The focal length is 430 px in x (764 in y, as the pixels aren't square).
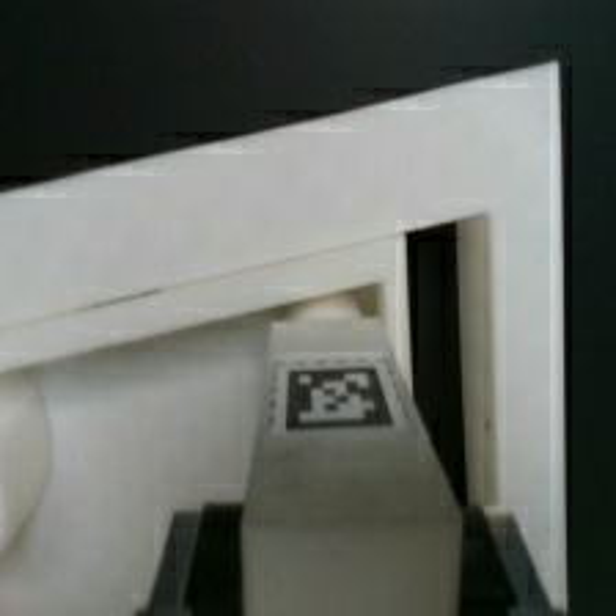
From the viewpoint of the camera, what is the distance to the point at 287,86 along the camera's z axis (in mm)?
138

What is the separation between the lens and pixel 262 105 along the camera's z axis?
0.139 m

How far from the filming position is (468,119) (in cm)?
11.2

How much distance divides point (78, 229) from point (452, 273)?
11.3cm

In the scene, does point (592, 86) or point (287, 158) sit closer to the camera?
point (287, 158)

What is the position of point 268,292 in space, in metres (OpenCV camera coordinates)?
(-0.012, -0.002, 0.118)

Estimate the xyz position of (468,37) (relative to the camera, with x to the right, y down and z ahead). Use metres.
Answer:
(0.049, -0.047, 0.136)

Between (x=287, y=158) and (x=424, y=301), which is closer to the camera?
(x=287, y=158)

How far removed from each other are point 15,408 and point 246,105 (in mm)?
87

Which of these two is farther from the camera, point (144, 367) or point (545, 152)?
point (144, 367)

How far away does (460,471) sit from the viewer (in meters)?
0.153

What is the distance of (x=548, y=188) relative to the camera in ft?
0.373

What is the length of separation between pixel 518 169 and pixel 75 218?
4.55 inches

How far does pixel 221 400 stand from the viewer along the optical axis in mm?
148

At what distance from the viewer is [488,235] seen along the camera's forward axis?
0.115 meters

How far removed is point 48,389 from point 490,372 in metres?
0.141

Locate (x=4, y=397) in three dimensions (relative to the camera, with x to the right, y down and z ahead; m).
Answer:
(-0.092, 0.016, 0.129)

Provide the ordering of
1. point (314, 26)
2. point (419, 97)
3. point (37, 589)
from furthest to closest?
point (37, 589), point (314, 26), point (419, 97)

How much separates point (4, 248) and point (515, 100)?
5.32 inches

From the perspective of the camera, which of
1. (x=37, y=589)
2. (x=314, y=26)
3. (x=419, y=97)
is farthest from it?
(x=37, y=589)

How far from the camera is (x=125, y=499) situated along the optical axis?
15.3cm

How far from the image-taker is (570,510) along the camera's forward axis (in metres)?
0.157
